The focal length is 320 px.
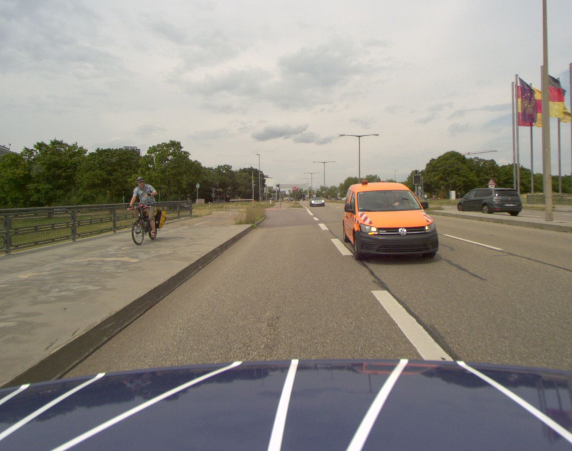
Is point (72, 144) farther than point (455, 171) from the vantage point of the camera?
No

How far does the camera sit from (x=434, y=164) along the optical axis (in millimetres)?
75686

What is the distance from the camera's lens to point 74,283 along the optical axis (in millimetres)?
5876

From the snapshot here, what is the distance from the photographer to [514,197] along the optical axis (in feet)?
52.9

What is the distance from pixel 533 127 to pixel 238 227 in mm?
56127

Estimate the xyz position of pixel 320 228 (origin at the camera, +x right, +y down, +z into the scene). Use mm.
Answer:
(1914, 144, 17393)

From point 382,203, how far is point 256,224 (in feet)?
27.6

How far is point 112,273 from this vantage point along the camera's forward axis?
665cm

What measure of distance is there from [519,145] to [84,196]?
91.2m

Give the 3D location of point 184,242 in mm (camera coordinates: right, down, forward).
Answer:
(-3242, 529, 10559)

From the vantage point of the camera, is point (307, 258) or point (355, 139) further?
point (355, 139)

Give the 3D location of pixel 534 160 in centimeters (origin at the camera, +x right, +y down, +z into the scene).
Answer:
(4105, -1066, 5123)

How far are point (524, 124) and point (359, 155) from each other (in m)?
28.7

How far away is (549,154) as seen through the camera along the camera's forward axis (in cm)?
1123

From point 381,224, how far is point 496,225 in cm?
843

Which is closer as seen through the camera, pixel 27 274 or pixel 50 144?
pixel 27 274

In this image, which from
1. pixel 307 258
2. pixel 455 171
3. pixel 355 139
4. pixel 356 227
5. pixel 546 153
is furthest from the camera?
pixel 455 171

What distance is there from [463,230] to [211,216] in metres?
16.4

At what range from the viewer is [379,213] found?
31.3ft

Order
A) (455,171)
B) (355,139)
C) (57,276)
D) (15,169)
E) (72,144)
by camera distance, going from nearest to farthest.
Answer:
(57,276) → (355,139) → (15,169) → (72,144) → (455,171)

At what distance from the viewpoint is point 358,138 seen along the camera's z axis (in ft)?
150

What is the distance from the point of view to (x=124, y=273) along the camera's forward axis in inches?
258

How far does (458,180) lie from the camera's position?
235 feet
